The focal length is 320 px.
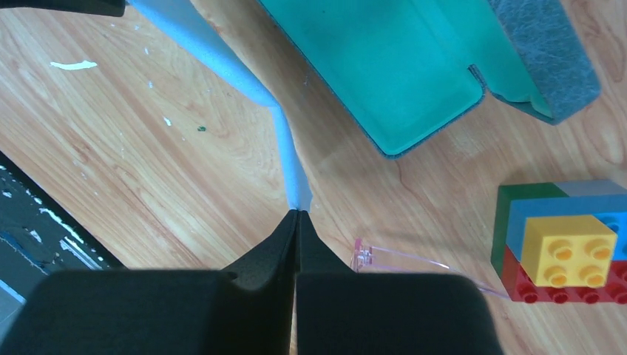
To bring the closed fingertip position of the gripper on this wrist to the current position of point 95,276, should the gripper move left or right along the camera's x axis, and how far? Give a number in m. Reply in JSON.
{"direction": "left", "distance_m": 0.017}

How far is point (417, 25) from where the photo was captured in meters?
0.17

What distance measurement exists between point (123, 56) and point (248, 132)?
0.09 metres

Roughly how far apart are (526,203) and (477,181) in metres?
0.03

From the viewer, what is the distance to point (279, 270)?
80mm

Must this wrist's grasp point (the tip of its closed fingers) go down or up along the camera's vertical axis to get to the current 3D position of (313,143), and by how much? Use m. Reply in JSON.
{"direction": "up", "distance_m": 0.041}

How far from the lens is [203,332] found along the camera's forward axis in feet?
0.10

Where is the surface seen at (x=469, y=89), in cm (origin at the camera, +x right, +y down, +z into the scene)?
(8.8, -4.8, 17.5)

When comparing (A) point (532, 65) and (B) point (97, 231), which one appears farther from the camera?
(B) point (97, 231)

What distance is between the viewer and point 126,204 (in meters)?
0.26

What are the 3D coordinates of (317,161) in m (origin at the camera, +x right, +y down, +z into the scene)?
(0.005, -0.010, 0.219)

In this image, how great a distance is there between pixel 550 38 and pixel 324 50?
0.371 feet

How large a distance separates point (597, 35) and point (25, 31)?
344mm

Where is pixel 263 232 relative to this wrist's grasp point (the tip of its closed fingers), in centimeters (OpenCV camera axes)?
(-3.1, 2.5, 10.1)

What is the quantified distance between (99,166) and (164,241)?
79 mm

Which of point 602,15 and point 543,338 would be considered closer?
point 602,15

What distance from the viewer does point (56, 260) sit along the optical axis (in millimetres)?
298

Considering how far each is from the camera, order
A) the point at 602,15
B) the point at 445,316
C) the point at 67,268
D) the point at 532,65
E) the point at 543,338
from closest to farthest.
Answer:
1. the point at 445,316
2. the point at 532,65
3. the point at 602,15
4. the point at 543,338
5. the point at 67,268

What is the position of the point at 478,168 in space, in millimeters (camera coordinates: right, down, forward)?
(109, -4, 206)

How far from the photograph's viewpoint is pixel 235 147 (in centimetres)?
22.3

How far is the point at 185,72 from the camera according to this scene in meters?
0.21

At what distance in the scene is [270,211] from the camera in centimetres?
24.1

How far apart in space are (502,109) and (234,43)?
16.6 cm

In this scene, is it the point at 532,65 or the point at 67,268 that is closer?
the point at 532,65

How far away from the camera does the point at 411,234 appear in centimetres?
23.3

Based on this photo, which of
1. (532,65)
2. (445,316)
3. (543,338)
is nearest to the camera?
(445,316)

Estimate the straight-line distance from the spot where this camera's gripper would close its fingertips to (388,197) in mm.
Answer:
95
